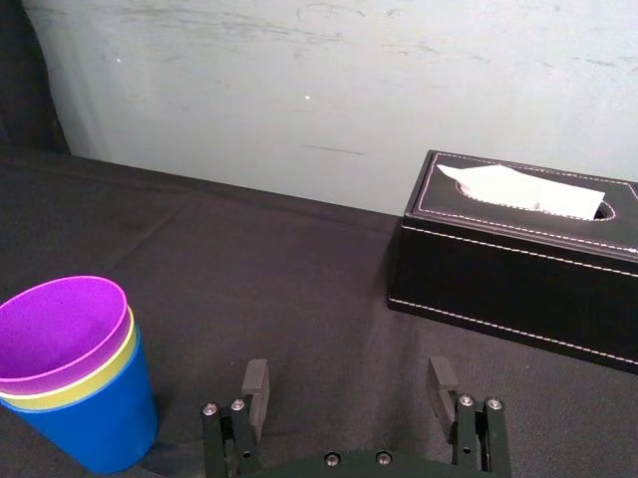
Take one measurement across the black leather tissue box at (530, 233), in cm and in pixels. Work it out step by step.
True size ≈ 14.4 cm
Edges: (511, 339), (542, 168)
Apparent size = √((542 − 511)² + (339 − 168)²) = 174 px
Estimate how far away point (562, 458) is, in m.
0.237
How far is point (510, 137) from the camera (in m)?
0.606
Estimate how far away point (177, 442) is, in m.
0.240
